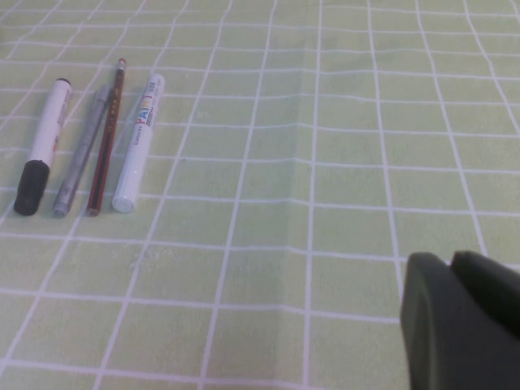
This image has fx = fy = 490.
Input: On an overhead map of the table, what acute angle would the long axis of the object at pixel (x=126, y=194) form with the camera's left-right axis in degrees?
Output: 89°
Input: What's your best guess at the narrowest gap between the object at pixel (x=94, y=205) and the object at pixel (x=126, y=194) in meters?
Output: 0.009 meters
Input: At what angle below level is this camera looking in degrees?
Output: 44°
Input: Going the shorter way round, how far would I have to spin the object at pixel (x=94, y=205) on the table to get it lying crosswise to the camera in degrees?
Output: 85°
